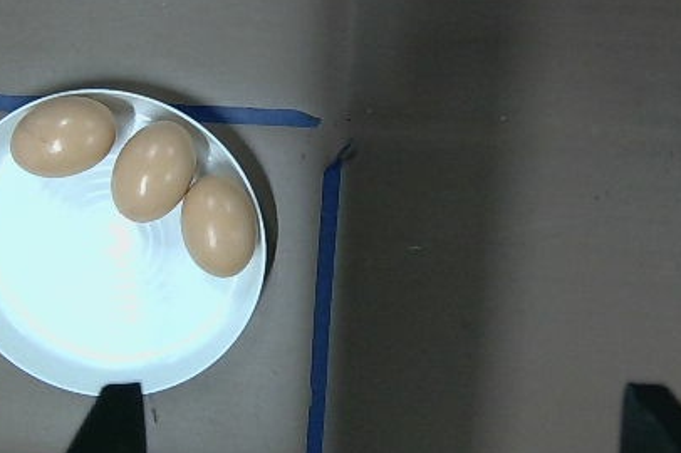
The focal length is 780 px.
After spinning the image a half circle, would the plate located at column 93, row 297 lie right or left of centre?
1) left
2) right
2) right
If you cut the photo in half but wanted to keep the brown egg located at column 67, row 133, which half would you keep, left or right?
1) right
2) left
2) left
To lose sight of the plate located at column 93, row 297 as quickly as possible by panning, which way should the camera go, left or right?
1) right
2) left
1) right
